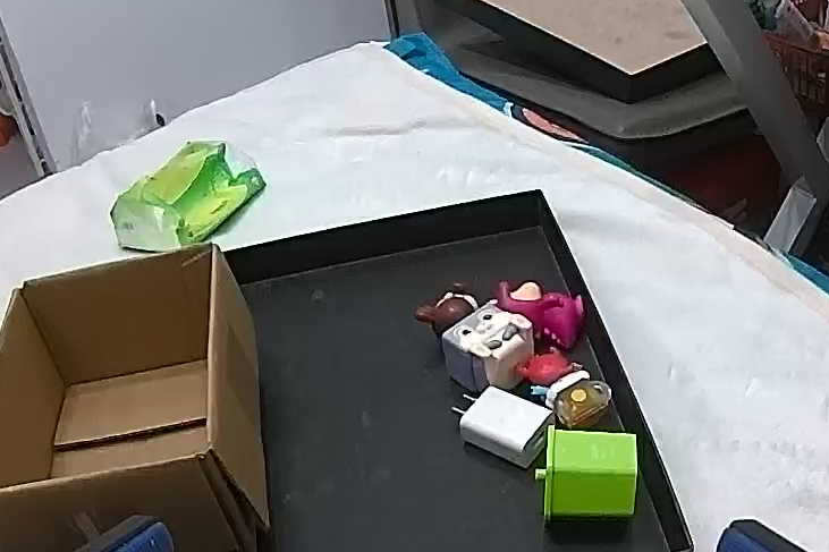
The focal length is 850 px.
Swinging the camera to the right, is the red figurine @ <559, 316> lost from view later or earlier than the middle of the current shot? later
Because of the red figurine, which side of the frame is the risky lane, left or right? right
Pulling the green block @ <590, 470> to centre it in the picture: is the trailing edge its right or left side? right
